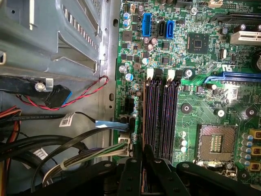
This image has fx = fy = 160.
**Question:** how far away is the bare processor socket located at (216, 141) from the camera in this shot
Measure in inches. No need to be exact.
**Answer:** 7 inches, roughly.

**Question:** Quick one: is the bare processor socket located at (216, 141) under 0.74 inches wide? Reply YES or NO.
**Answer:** NO

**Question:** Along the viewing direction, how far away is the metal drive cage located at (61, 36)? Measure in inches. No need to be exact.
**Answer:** Somewhere near 3 inches.

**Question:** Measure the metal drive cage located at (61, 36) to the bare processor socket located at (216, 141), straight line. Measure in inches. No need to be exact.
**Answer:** 7 inches

